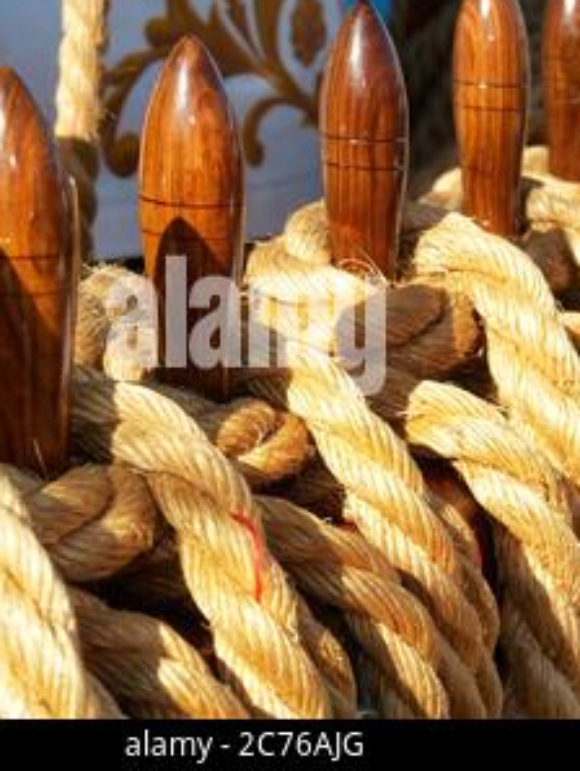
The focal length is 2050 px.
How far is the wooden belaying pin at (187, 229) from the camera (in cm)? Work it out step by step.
Opposite edges: (190, 35), (190, 388)
True size ≈ 13.0 cm
Size in pixels = 388 − 35 = 353 px
Distance = focal length × true size ÷ size in pixels = 2050 × 13.0 ÷ 353 = 75.5 cm
